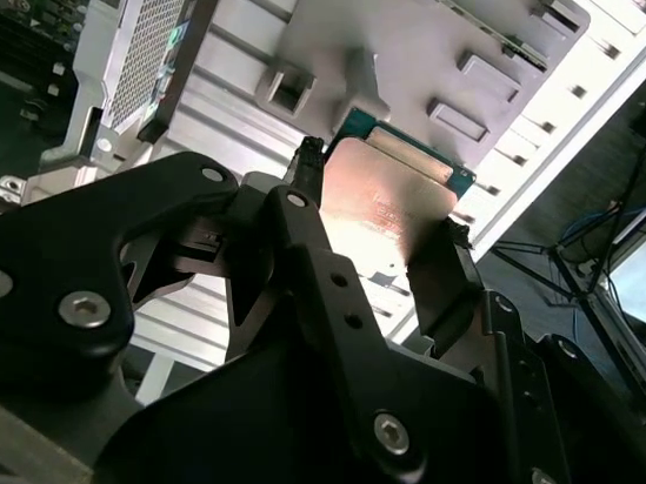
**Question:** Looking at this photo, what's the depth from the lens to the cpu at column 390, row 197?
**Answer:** 0.143 meters

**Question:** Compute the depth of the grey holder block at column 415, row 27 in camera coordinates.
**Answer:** 0.382 meters

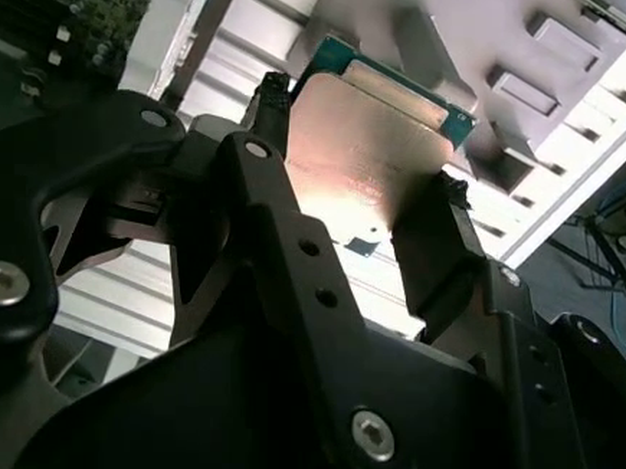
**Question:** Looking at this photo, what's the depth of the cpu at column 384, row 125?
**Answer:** 0.138 meters

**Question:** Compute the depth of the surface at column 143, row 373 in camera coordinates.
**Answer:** 0.067 meters

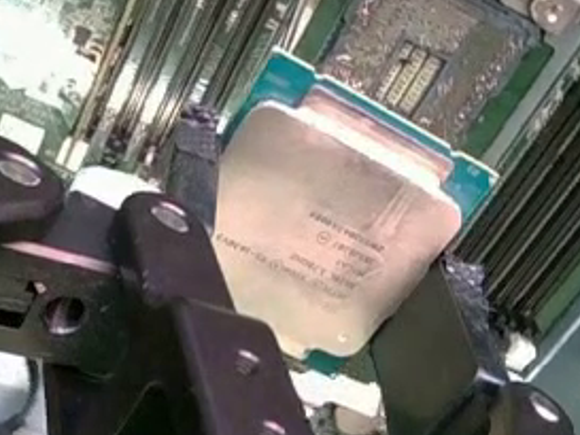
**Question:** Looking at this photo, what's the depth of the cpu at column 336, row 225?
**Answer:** 0.146 meters

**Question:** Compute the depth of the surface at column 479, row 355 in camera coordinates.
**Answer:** 0.128 meters

